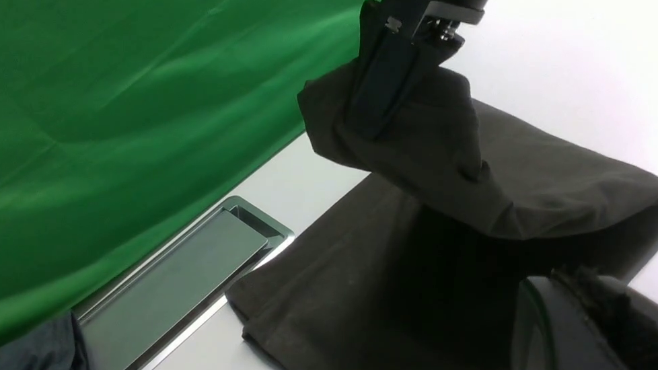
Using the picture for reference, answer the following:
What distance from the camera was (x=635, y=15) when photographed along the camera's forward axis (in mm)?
691

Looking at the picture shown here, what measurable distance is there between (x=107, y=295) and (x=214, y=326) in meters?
0.13

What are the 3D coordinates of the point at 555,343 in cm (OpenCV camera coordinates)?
(3.4, 2.4, 9.3)

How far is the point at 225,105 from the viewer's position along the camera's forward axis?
0.64 meters

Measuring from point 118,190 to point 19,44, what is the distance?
6.24 inches

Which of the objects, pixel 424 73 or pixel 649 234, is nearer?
pixel 424 73

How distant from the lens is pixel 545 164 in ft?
1.82

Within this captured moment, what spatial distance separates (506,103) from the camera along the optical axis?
0.65 m

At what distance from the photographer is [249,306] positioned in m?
0.54

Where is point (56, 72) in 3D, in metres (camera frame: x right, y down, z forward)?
(-0.232, -0.095, 0.521)

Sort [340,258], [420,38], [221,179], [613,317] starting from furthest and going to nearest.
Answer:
[221,179]
[340,258]
[420,38]
[613,317]

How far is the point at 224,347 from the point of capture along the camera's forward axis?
523mm

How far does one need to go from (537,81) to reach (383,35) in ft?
1.26

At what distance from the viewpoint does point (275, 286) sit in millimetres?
545

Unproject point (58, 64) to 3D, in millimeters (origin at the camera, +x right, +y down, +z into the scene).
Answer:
(-230, -102, 520)

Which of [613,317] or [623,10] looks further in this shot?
[623,10]

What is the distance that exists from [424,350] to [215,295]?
0.21 metres

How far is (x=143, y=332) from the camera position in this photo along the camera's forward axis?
559 mm

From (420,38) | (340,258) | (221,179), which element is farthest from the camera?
(221,179)

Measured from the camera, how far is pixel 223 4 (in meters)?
0.60

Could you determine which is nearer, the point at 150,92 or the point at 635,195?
the point at 635,195

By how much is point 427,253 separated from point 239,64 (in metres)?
0.28

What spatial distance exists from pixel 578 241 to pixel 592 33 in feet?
1.03
